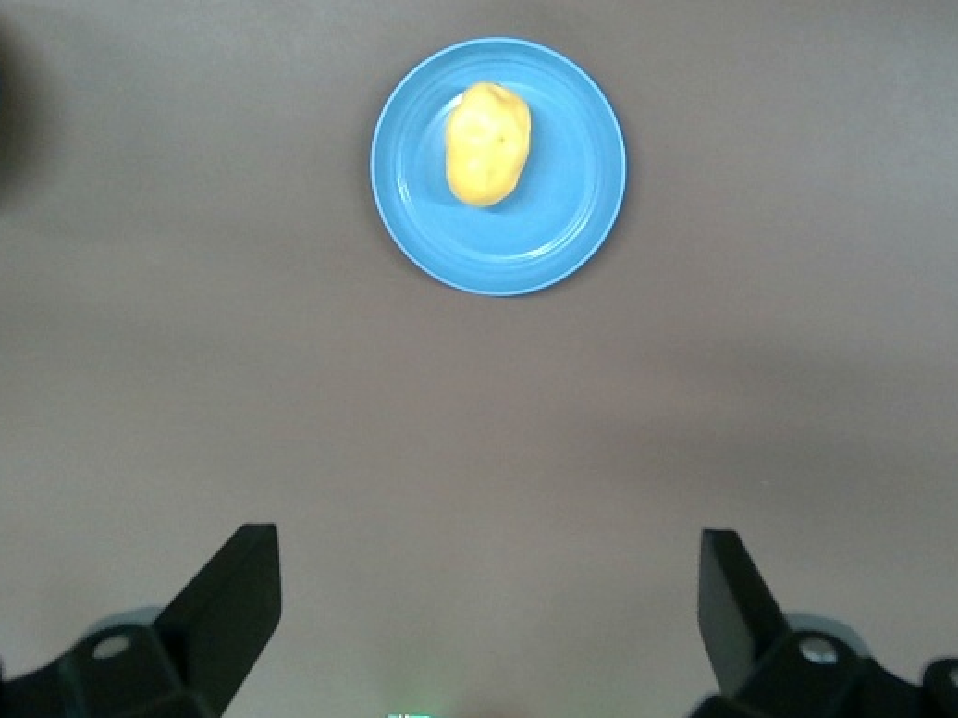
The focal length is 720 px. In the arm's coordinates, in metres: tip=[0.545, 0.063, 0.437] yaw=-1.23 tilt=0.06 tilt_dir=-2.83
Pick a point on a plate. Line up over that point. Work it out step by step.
Plate: at (511, 248)
Going straight down, the gripper lands at: (525, 265)
Gap right in the picture: about -0.011 m
Gap up in the picture: about 0.013 m
Picture right, in the arm's axes = (cos(yaw), sin(yaw)) = (cos(-1.23), sin(-1.23)) = (0.334, -0.942)
Picture up, in the arm's axes = (-sin(yaw), cos(yaw)) = (0.942, 0.334)
Move = gap right * picture right + gap up * picture up = -0.011 * (0.334, -0.942) + 0.013 * (0.942, 0.334) = (0.009, 0.015) m
Target = tip + move = (0.545, 0.063) + (0.009, 0.015) = (0.554, 0.078) m
Distance to move = sqrt(0.009^2 + 0.015^2) = 0.017 m
Already lined up (within 0.02 m)? 0.017 < 0.02, so yes
